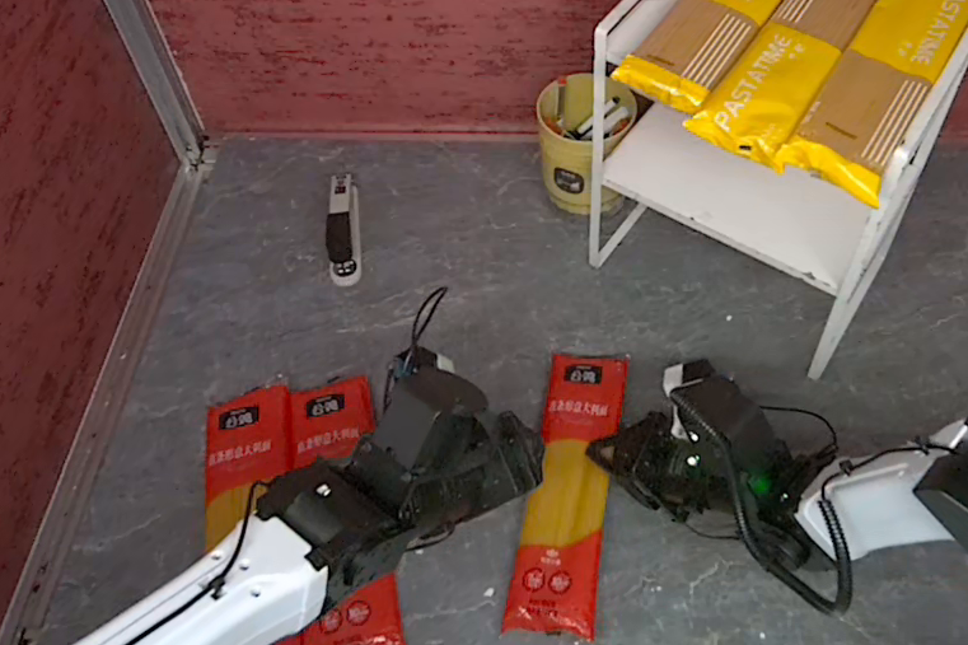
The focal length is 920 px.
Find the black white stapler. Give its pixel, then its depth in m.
(344, 199), 1.113 m
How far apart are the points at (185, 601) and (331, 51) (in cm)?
78.5
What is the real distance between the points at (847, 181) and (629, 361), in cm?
36.4
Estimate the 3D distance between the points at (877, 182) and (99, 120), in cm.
86.5
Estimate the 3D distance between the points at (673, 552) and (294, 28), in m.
0.750
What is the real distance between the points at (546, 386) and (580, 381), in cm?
4.6
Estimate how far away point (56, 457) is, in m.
0.987
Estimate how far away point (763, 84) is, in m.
0.777
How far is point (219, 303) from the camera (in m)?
1.065
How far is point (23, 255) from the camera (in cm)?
90.1
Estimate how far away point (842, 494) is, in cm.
65.0
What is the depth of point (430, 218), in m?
1.155
